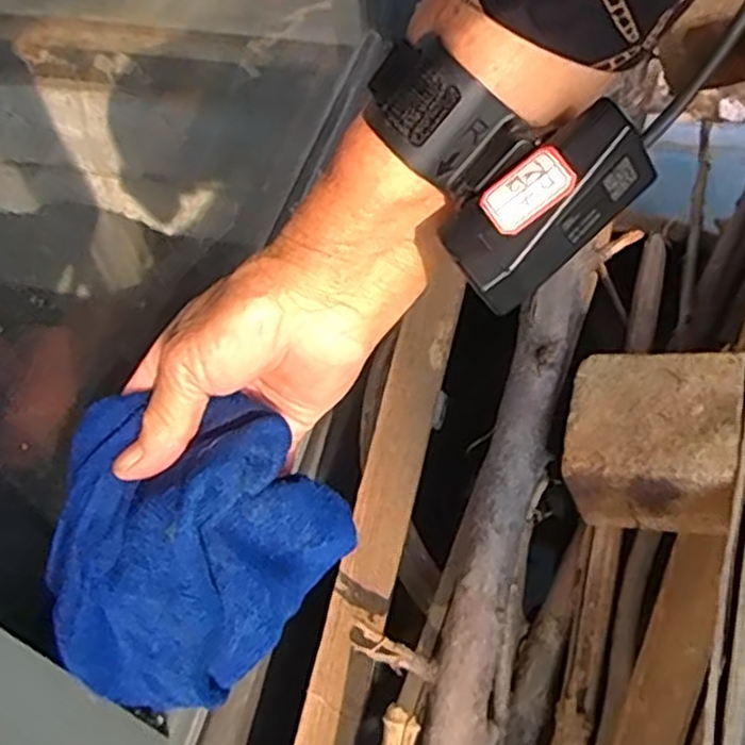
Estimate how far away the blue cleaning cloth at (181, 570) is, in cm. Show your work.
Endpoints: (211, 398), (211, 709)
Physical size ≈ 12.9 cm
Apparent size = 709 − 398 = 311 px
Focal length ≈ 750 px
Distance from the camera = focal length × physical size / apparent size = 750 × 12.9 / 311 = 31.1 cm
